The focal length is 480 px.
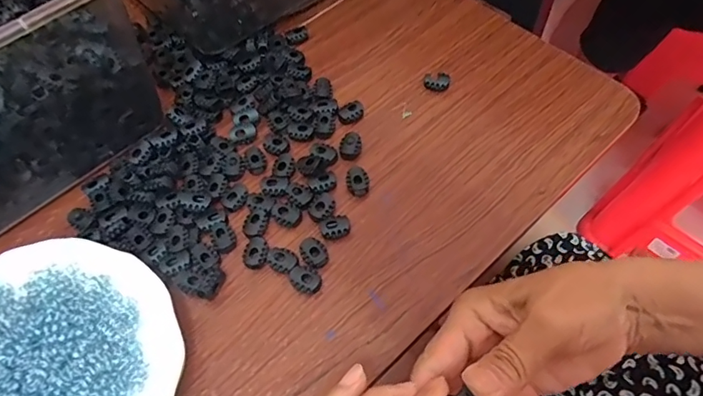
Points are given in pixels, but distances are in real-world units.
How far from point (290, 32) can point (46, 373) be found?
0.34 m

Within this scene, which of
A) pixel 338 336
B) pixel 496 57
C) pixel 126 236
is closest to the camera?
pixel 338 336

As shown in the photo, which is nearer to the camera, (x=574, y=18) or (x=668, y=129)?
(x=574, y=18)

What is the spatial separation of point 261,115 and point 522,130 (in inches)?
8.55

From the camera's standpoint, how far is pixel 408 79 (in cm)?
43.3

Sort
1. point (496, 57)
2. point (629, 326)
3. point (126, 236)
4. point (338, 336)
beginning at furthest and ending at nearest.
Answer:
point (496, 57), point (126, 236), point (338, 336), point (629, 326)

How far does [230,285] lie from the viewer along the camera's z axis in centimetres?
34.4

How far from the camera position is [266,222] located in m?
0.36

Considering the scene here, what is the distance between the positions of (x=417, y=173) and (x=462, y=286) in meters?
0.10

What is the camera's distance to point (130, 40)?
1.204 ft

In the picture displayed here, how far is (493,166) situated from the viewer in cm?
37.2

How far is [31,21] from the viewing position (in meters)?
0.28

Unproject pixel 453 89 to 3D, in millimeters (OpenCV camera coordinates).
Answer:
(88, -94, 419)

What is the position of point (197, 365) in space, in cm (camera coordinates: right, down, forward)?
(-10.1, 11.0, 31.7)

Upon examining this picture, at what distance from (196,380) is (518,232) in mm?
242

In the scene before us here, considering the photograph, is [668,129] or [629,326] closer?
[629,326]

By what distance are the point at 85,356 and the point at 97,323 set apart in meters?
0.02

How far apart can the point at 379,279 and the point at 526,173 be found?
0.462 feet

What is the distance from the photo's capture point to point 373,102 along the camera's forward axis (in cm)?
42.0

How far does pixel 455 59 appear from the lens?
0.44m

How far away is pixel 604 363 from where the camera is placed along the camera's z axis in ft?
0.85

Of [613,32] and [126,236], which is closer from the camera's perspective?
[126,236]

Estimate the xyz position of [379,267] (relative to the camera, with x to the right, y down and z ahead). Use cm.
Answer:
(2.0, 4.9, 34.1)
